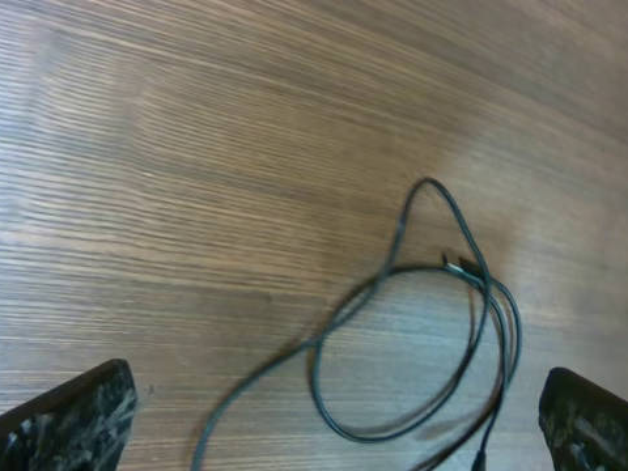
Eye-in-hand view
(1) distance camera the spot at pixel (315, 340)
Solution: Around 9.5 inches
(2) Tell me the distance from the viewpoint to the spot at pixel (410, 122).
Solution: Around 9.9 inches
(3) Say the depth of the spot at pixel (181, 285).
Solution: Around 8.5 inches
